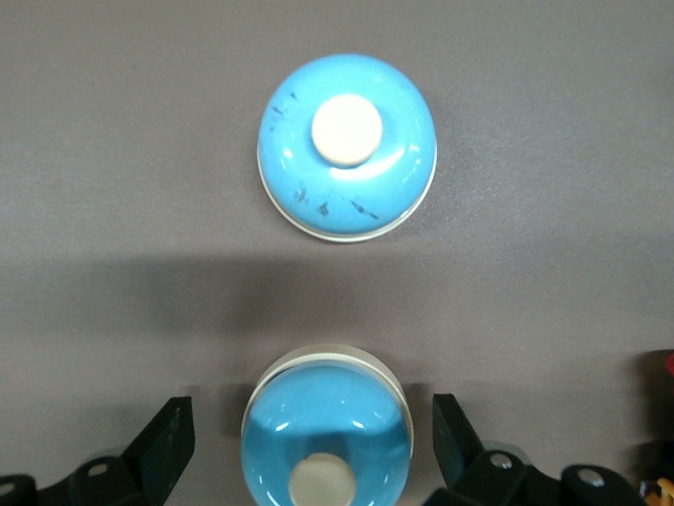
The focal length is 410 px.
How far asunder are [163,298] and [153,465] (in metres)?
0.061

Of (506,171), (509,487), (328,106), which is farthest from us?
(506,171)

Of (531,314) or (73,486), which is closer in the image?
(73,486)

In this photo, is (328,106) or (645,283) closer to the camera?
(328,106)

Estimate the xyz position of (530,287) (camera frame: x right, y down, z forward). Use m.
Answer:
(0.073, 0.012, 0.155)

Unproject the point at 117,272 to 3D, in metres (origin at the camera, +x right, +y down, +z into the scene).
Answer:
(-0.086, 0.007, 0.157)

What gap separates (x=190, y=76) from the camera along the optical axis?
154 millimetres

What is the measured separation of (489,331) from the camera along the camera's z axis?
15.6 centimetres

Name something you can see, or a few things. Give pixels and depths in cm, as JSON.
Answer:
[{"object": "blue bell", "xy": [325, 433], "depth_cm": 12.0}]

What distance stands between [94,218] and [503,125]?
0.160 meters

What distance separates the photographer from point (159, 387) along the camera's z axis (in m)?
0.159

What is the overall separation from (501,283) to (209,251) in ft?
0.370

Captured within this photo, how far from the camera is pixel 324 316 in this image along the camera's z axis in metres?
0.157

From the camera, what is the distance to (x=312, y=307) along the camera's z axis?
0.515 ft

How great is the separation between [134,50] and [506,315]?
174 mm

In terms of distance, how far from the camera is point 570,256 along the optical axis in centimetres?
15.4

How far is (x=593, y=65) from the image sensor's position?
151 mm

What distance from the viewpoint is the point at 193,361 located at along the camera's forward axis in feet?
0.520
